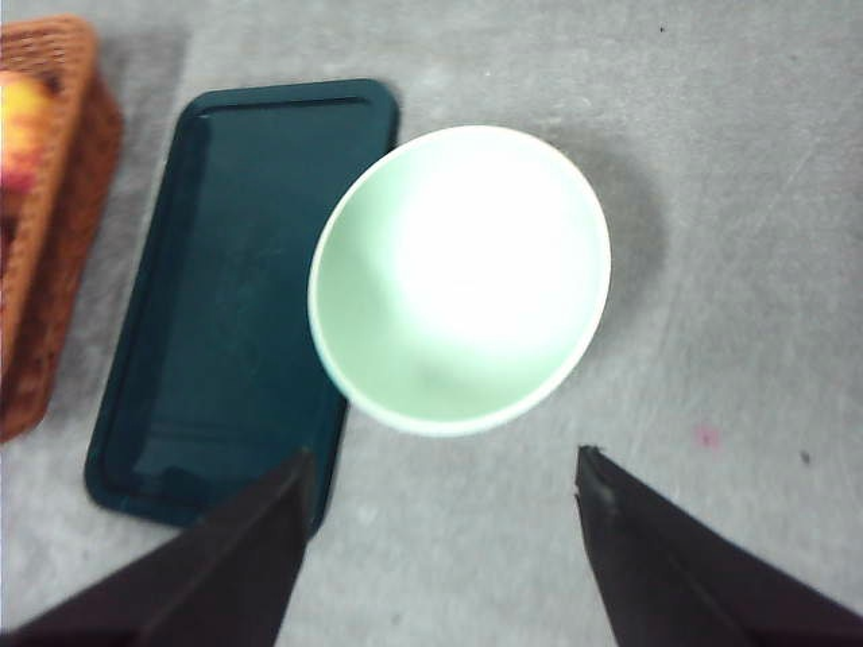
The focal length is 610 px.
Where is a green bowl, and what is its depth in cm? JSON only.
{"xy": [463, 262], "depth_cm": 32.5}
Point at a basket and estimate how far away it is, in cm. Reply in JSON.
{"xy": [51, 229], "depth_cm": 37.9}
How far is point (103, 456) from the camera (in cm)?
36.8
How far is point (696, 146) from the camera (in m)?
0.295
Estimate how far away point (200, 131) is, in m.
0.408
